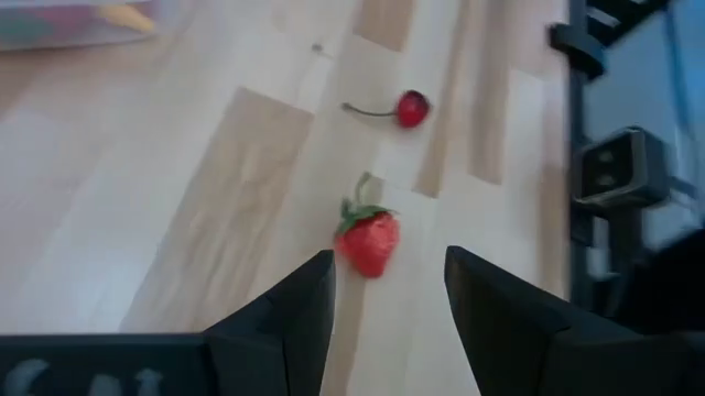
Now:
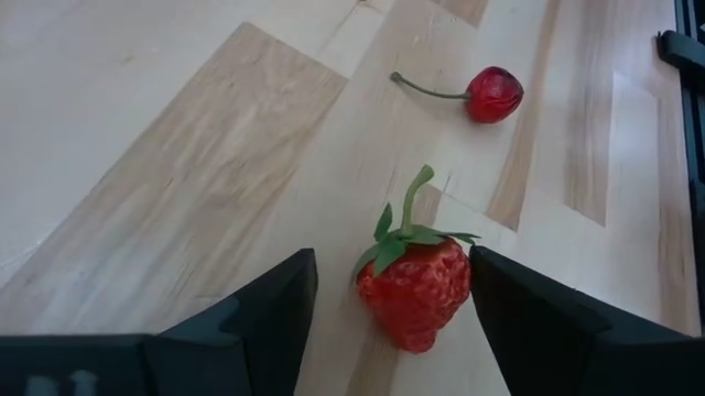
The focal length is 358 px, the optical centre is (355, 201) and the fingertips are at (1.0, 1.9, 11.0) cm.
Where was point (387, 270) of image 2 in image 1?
[349, 234]
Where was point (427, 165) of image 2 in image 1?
[366, 170]
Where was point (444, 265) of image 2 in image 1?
[378, 227]
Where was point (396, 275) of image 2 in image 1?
[354, 236]
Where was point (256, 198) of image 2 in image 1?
[269, 204]
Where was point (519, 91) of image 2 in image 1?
[427, 105]
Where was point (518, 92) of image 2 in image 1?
[427, 106]
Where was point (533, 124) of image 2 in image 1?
[447, 119]
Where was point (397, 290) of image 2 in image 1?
[356, 245]
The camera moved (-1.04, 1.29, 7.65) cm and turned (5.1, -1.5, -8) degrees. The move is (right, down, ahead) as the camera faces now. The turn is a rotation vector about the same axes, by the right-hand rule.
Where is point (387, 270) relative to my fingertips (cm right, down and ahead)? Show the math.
In image 1: (349, 234)
Lens distortion: small
With the camera's turn undone = (349, 234) rotated by (-5.1, 1.5, 8) degrees = (352, 266)
Parallax in x = 352 − 387 = -35 px
Pixels from centre = 352 − 355 = -3 px
Depth = (focal length × move right − pixels from centre × move ahead) / parallax = (358 × (-1.04) − (-3) × 7.65) / (-35) = (-372.32 − (-22.95)) / (-35) = -349.37 / (-35) = 10.0 cm
Right of the camera = (x − centre x) × depth / focal length = (387 − 355) × 10.0 / 358 = 0.9 cm
Down from the camera = (y − centre y) × depth / focal length = (270 − 201) × 10.0 / 358 = 1.9 cm
From the fingertips = (right, down, depth) − fingertips = (0.9, 1.9, 10.0) − (1.0, 1.9, 11.0) = (-0.1, 0.0, -1.0) cm
Between the fingers? yes
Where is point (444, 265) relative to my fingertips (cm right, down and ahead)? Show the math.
In image 1: (378, 227)
Lens distortion: small
With the camera's turn undone = (378, 227) rotated by (-5.1, 1.5, 8) degrees = (382, 263)
Parallax in x = 382 − 444 = -62 px
Pixels from centre = 382 − 355 = 27 px
Depth = (focal length × move right − pixels from centre × move ahead) / parallax = (358 × (-1.04) − 27 × 7.65) / (-62) = (-372.32 − 206.55) / (-62) = -578.87 / (-62) = 9.3 cm
Right of the camera = (x − centre x) × depth / focal length = (444 − 355) × 9.3 / 358 = 2.3 cm
Down from the camera = (y − centre y) × depth / focal length = (265 − 201) × 9.3 / 358 = 1.7 cm
From the fingertips = (right, down, depth) − fingertips = (2.3, 1.7, 9.3) − (1.0, 1.9, 11.0) = (1.3, -0.2, -1.7) cm
Between the fingers? yes
